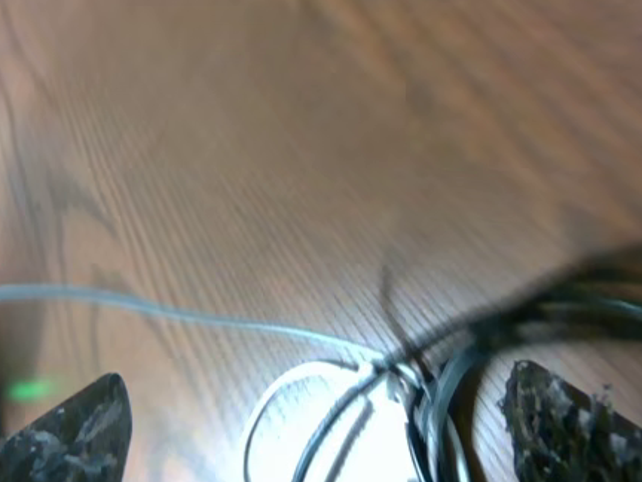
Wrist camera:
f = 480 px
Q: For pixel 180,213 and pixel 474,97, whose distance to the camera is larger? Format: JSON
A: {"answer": "pixel 180,213"}
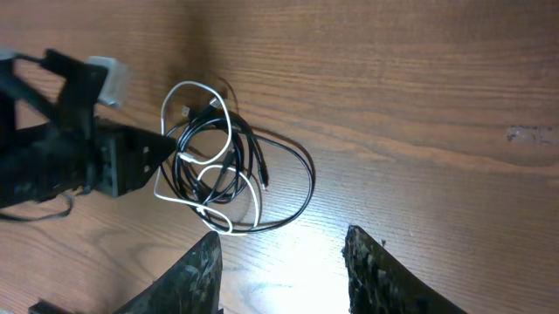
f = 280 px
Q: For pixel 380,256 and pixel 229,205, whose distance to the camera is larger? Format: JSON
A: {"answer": "pixel 229,205"}
